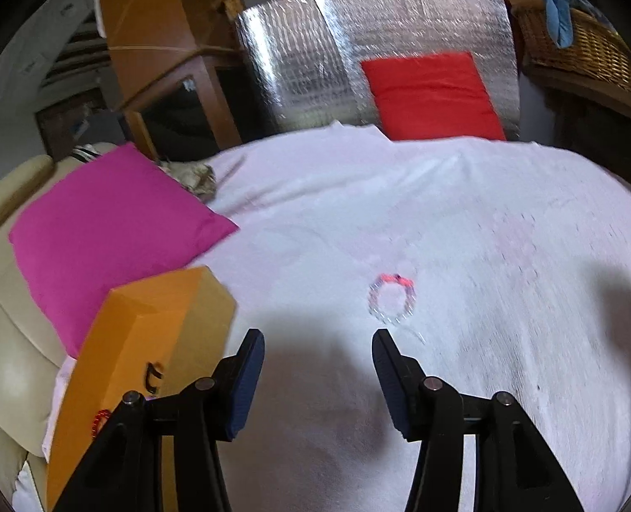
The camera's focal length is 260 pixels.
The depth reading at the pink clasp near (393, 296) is 0.227 meters.
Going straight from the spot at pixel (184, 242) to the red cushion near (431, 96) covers 0.750 meters.
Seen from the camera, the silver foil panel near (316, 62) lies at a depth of 0.699 meters.
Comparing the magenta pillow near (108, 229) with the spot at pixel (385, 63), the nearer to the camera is the magenta pillow near (108, 229).
